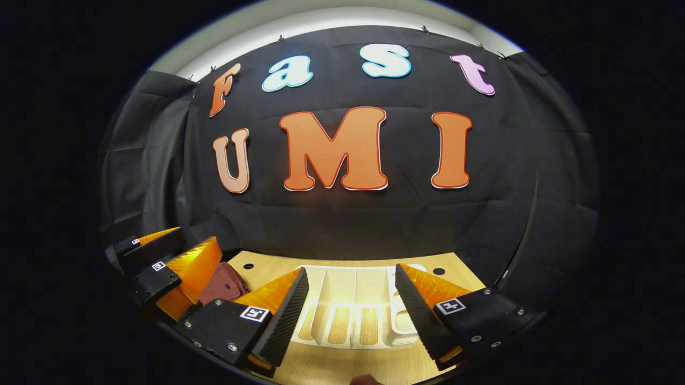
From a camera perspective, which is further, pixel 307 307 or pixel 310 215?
pixel 310 215

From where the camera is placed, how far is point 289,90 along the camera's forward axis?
49.3 cm

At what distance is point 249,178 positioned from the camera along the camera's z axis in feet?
2.042

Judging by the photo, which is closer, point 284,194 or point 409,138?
point 409,138

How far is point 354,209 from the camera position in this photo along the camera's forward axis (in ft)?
1.951

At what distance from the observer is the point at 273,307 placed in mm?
80

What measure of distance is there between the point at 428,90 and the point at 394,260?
78.1 cm

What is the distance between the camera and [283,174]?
588 millimetres

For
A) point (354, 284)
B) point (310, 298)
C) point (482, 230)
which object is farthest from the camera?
point (482, 230)

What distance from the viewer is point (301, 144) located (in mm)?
533

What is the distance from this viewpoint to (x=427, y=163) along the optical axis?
0.495m

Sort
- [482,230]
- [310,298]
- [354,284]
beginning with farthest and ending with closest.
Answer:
1. [482,230]
2. [310,298]
3. [354,284]

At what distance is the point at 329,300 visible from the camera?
0.447 m

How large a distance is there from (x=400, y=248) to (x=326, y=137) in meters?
0.555

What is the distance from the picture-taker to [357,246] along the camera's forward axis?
0.672 m

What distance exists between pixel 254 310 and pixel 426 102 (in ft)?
2.122

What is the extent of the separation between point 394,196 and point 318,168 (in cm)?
26.7

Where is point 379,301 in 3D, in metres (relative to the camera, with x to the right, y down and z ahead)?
(0.112, 0.358, 0.426)

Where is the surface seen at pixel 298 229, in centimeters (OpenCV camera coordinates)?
(-17.9, 14.4, 67.3)

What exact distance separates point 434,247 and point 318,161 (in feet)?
2.016

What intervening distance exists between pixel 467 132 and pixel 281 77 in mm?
726

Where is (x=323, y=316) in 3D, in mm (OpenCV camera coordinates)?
(-57, 398, 391)

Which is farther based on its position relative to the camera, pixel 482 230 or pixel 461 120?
pixel 482 230
